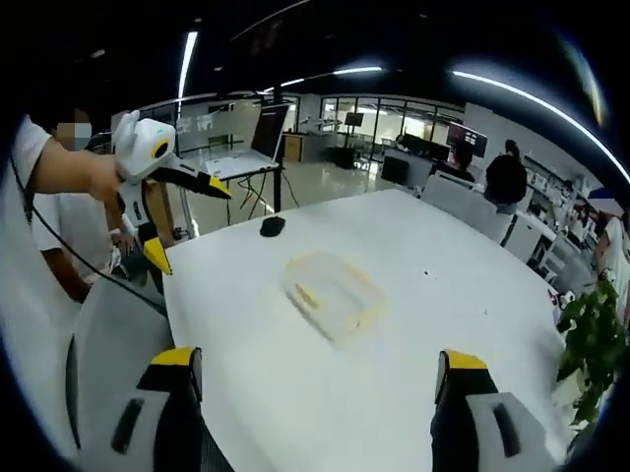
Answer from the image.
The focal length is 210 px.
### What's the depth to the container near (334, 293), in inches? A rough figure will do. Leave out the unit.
17

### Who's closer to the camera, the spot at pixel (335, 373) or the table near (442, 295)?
spot at pixel (335, 373)

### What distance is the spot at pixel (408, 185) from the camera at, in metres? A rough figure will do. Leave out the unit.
3.71

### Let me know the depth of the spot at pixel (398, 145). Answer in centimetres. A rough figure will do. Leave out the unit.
395

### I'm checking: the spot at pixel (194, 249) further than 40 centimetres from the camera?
yes

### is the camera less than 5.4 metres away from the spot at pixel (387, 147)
yes

